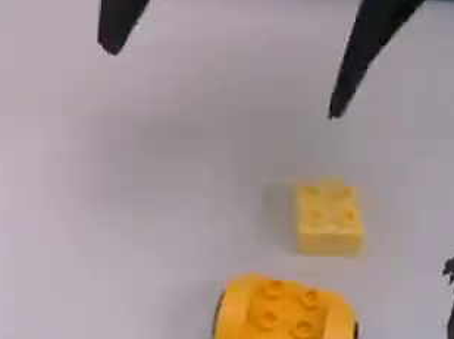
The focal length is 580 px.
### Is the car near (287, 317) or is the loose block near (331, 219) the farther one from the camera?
the loose block

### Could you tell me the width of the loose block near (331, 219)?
33 mm

